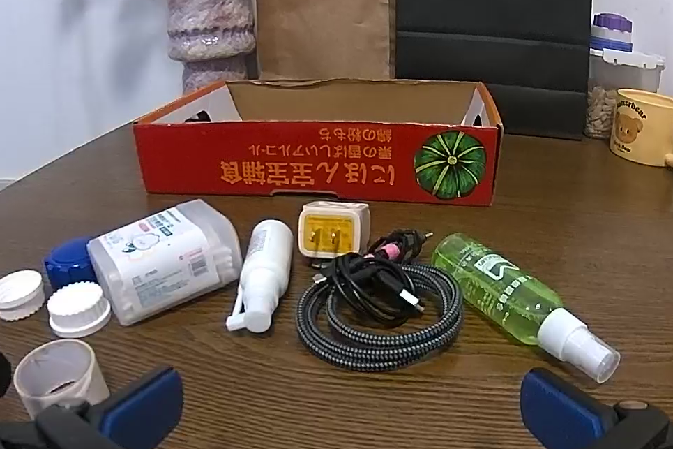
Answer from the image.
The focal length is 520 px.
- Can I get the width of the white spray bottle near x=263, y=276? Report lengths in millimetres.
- around 28 millimetres
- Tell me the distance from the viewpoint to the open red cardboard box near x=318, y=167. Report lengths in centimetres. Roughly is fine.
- around 43 centimetres
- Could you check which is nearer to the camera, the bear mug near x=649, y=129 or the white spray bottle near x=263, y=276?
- the white spray bottle
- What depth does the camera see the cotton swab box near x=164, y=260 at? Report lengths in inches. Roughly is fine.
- around 11 inches
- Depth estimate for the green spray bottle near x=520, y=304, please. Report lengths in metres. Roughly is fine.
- around 0.26 metres
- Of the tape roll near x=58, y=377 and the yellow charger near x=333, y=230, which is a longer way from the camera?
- the yellow charger
